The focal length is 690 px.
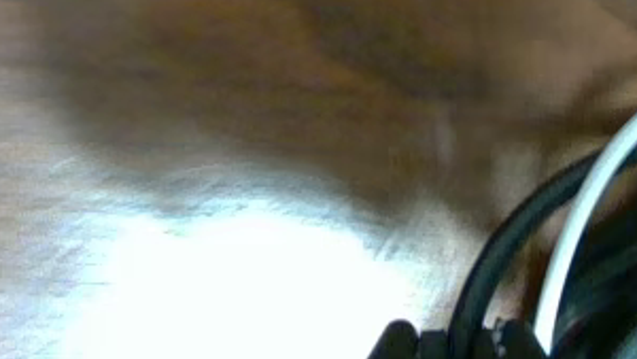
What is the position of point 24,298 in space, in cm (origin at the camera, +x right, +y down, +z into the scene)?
(-4.1, 1.7, 11.2)

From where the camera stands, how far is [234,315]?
115 mm

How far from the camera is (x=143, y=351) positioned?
0.12m

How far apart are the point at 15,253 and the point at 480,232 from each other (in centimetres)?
6.8

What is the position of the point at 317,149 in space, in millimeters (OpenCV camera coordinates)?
(0, -4, 102)

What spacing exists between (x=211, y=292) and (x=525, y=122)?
55mm

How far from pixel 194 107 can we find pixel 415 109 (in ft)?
0.10

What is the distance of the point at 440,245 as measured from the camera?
0.363 feet

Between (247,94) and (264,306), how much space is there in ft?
0.12

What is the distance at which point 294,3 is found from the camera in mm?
93

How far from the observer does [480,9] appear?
9.5 cm

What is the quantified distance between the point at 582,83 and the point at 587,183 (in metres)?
0.01

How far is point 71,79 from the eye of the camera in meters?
0.10

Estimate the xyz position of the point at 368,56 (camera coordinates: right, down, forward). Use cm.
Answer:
(0.7, -1.7, 9.7)

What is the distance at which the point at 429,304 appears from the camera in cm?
11.5

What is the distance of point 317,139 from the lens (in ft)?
0.33

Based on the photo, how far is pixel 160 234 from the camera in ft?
0.35

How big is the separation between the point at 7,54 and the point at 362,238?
54 mm
